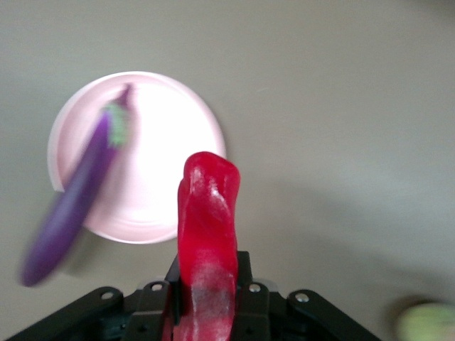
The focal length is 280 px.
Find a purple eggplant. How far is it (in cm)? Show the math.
Pixel: (78, 192)
Opposite edges: (29, 286), (128, 100)
Apparent size = √((128 - 29)² + (286 - 100)²) = 211 px
True size ≈ 23.0 cm
Depth = focal length × true size / apparent size = 280 × 23.0 / 211 = 30.5 cm
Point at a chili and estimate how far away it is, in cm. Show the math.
Pixel: (208, 220)
Opposite edges: (177, 246), (236, 247)
Apparent size = √((236 - 177)² + (247 - 246)²) = 59 px
True size ≈ 2.7 cm
Depth = focal length × true size / apparent size = 280 × 2.7 / 59 = 12.8 cm
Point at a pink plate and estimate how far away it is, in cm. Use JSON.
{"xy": [171, 135], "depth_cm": 33.0}
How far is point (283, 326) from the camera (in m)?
0.106
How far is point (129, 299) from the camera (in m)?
0.116
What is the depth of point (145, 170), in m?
0.334
